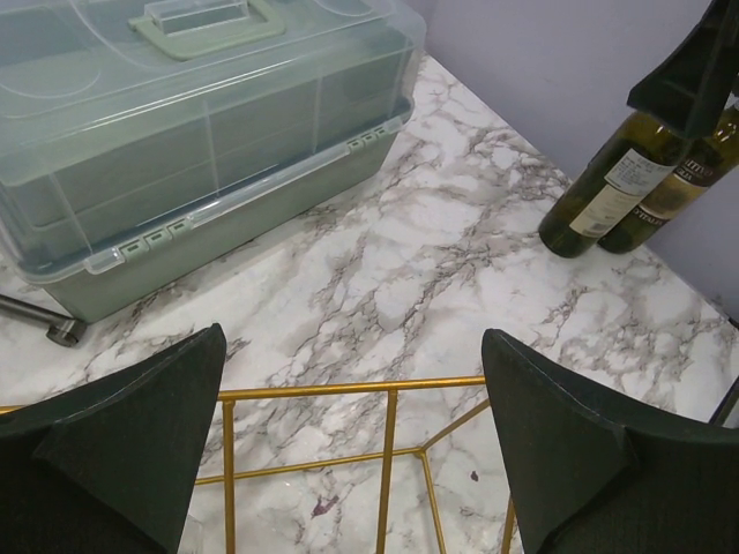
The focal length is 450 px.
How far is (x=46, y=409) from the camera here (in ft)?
0.273

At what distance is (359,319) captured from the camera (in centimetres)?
49.5

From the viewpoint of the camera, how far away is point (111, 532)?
8.5cm

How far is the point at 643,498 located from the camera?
0.203ft

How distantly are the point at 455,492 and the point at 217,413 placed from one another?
232mm

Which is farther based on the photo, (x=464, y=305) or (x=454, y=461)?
(x=464, y=305)

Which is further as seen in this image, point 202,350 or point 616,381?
point 616,381

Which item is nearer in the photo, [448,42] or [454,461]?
[454,461]

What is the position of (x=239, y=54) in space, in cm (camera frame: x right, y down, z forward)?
(-10.6, -18.0, 35.6)

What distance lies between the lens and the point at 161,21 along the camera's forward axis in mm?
352

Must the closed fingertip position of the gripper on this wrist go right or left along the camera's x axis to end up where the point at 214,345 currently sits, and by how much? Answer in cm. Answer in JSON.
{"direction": "left", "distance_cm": 4.2}

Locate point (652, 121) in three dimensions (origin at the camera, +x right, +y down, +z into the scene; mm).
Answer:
(287, -165, 459)

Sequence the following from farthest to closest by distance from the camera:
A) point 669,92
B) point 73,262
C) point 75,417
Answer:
point 73,262 > point 669,92 > point 75,417

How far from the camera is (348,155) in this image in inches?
18.56

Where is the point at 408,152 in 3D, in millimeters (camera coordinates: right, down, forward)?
(50, -188, 657)

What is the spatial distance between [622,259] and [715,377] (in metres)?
0.188

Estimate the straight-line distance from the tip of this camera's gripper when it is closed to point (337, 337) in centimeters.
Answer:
33.2

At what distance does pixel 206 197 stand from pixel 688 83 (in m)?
0.361

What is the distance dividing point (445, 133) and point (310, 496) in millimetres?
546

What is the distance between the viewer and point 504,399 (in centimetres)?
12.5

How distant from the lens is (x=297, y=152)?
0.436 meters

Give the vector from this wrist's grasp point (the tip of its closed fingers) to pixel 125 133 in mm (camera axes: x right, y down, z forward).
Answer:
(-160, -119, 153)

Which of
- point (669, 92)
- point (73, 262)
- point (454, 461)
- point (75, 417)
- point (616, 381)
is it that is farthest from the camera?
point (616, 381)

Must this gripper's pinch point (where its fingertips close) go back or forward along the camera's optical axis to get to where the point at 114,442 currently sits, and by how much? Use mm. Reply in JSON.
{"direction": "back", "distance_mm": 64}

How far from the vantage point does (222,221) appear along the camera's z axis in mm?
430

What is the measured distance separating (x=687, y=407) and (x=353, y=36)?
1.817 feet

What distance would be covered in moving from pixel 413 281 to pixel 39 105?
1.247 ft
